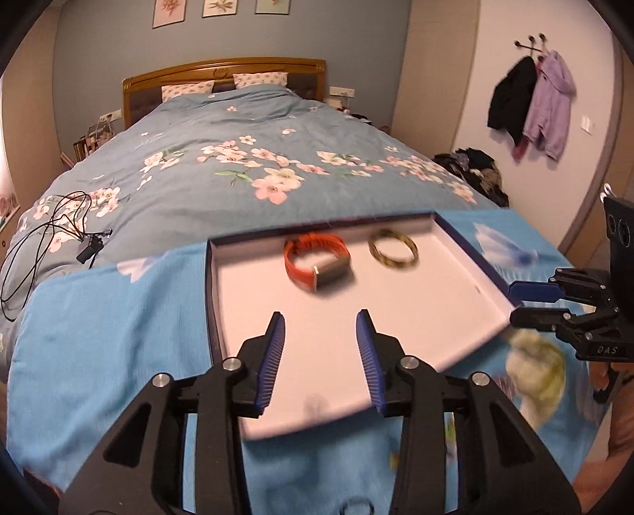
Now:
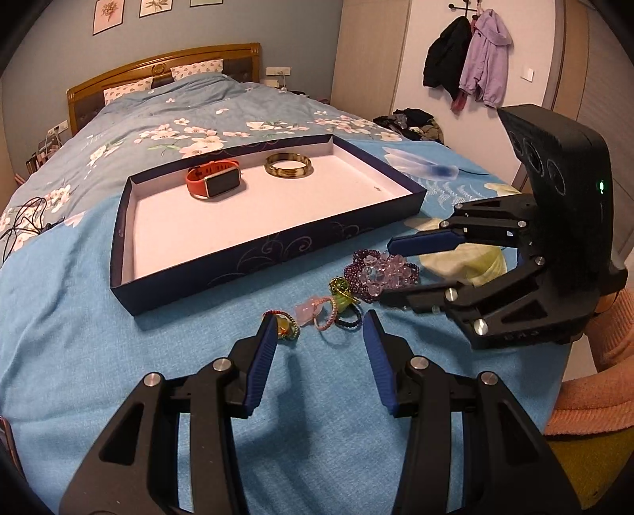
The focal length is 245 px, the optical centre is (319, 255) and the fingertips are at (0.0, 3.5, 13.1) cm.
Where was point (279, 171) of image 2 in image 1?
[388, 261]
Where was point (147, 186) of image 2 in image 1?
[230, 252]
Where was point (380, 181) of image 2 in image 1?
[480, 279]
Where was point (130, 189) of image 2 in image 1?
[211, 254]
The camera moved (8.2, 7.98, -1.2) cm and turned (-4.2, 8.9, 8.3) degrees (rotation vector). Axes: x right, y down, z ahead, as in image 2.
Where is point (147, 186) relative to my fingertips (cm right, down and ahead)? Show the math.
Match in image 1: (230, 252)
Lens distortion: too large to triangulate
Depth by eye ≈ 23.0 cm
Right of the camera ≈ -20.7 cm
Down from the camera ≈ -8.2 cm
From the fingertips = (right, down, depth) - fingertips = (-20.7, -8.2, 23.0) - (0.0, 3.5, 13.1) = (-20.7, -11.7, 9.9) cm
Would the fingertips close on that exact spot? no
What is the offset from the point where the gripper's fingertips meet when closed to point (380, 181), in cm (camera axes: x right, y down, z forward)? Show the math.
Match in image 1: (480, 279)
Lens distortion: too large to triangulate
Depth by eye ≈ 29.1 cm
Right of the camera ≈ 7.7 cm
Down from the camera ≈ -9.3 cm
From the fingertips = (right, down, depth) - fingertips = (7.7, -9.3, 29.1) - (0.0, 3.5, 13.1) = (7.7, -12.8, 16.0) cm
Would the fingertips close on that exact spot? no
